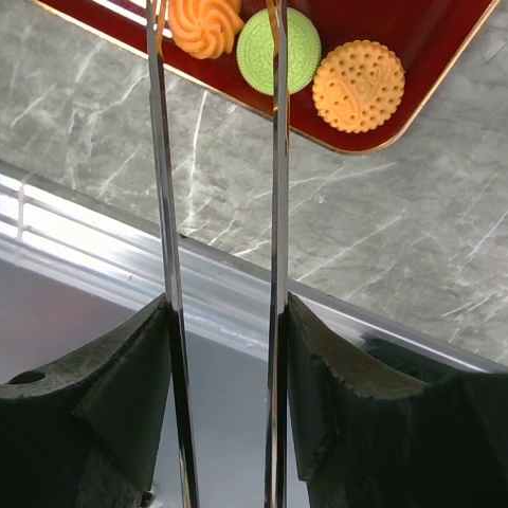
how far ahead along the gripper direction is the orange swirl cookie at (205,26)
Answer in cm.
Approx. 14.5 cm.
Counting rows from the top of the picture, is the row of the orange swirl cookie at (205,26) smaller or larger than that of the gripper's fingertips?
Smaller.
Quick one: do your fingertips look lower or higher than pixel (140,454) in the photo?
Higher.
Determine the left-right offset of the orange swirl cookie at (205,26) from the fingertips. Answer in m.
Left by 0.015 m.
